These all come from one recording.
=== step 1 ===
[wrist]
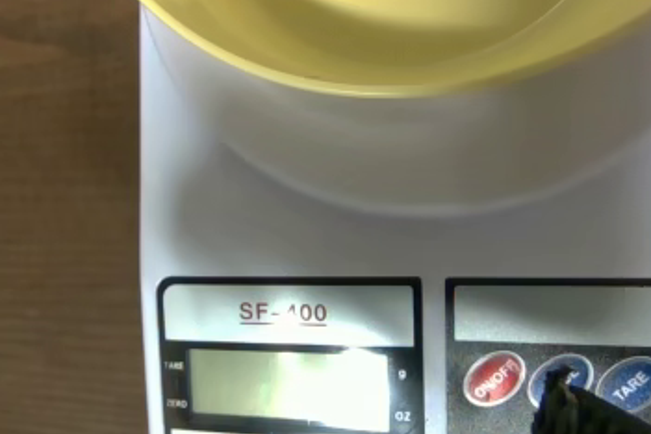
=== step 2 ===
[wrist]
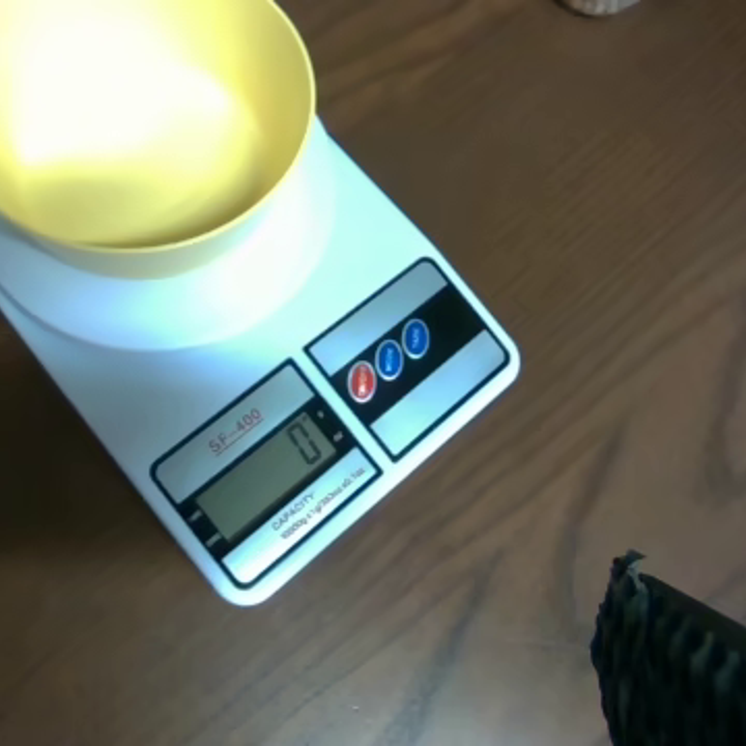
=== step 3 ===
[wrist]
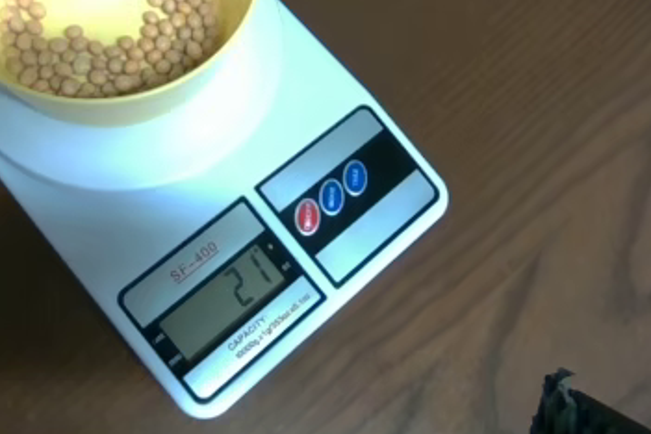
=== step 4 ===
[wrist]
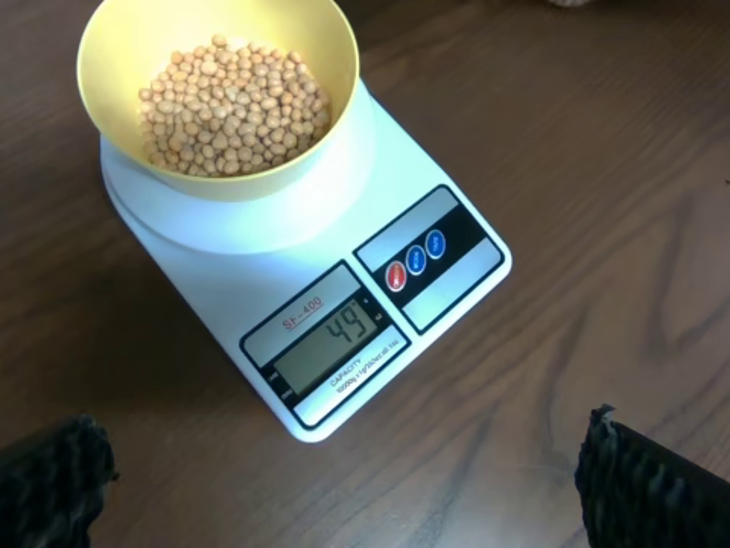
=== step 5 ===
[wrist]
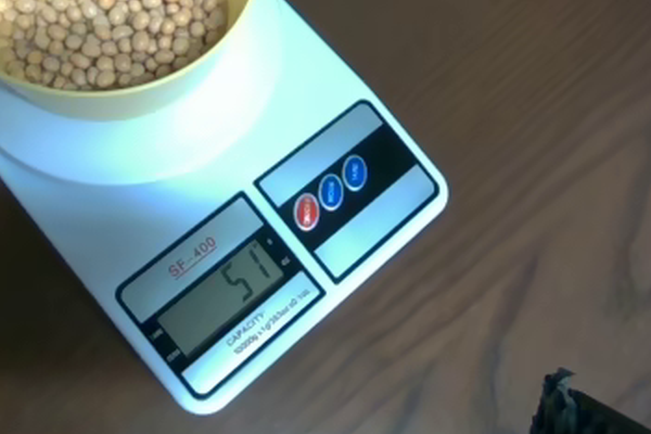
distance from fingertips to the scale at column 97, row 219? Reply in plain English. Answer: Right now, the scale at column 97, row 219 is 16.2 cm from the gripper tips.
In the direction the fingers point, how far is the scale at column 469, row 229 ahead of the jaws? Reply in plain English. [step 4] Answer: The remaining forward travel before the fingers are even with the scale at column 469, row 229 is 18.4 cm.
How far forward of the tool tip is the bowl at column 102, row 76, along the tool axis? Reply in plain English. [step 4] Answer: Along where the gripper points, the separation between its tips and the bowl at column 102, row 76 is 15.8 cm.
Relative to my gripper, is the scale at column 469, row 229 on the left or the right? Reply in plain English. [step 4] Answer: To center on the scale at column 469, row 229, the arm must translate right.
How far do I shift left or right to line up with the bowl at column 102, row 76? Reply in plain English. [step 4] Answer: Seen from the wrist camera, the bowl at column 102, row 76 is offset from the fingertips by 10.7 cm to the left.
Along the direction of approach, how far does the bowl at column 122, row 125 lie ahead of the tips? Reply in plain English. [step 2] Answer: The gripper's remaining advance to be level with the bowl at column 122, row 125 is 20.4 cm.
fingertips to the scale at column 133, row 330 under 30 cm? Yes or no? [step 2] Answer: Yes.
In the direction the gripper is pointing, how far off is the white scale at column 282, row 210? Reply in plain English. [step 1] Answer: The forward offset of the white scale at column 282, row 210 from the gripper's fingertips along the approach axis is 6.6 cm.
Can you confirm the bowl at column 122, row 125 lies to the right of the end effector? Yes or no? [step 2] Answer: No.
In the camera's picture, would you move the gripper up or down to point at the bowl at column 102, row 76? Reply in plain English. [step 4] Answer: In my own camera frame, to point at the bowl at column 102, row 76 I have to go up.
